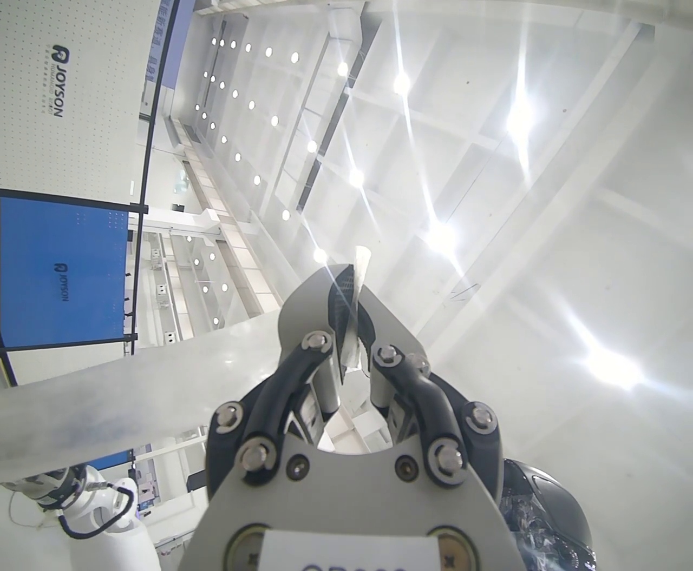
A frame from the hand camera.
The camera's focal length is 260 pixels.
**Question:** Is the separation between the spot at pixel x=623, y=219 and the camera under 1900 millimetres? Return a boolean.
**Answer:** False

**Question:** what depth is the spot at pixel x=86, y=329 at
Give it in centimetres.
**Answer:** 224.3

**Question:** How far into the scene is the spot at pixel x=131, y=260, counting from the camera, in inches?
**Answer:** 85.7

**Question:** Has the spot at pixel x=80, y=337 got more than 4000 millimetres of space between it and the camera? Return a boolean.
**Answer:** False

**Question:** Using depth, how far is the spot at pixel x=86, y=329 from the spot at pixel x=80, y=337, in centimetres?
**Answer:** 11.2

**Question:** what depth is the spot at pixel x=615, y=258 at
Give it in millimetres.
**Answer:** 3954

